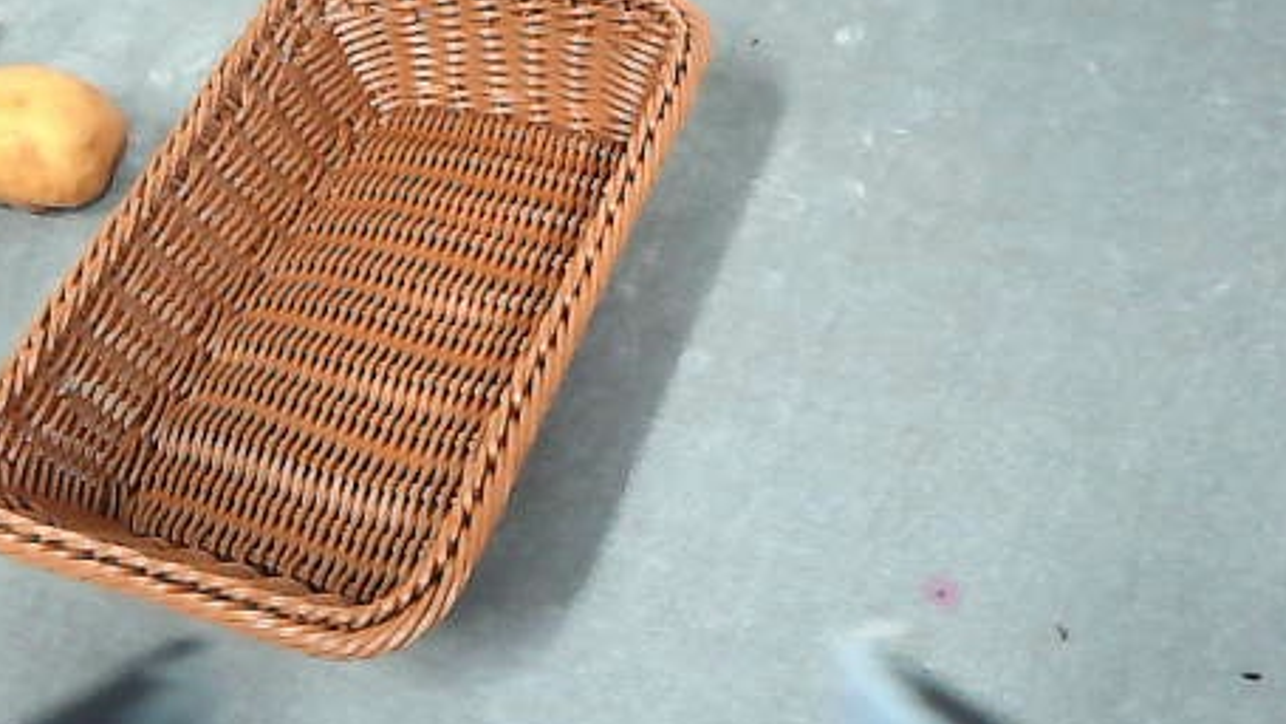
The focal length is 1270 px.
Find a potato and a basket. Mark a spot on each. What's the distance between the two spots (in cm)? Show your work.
Potato: pixel (24, 134), depth ≈ 53.8 cm
Basket: pixel (261, 422), depth ≈ 48.2 cm
Difference across the image ≈ 16.5 cm
Depth difference = 53.8 - 48.2 = 5.6 cm
Distance = √(difference across the image² + depth difference²) = √(16.5² + 5.6²) = 17.4 cm
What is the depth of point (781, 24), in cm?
56.4
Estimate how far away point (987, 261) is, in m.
0.475
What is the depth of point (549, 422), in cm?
46.9
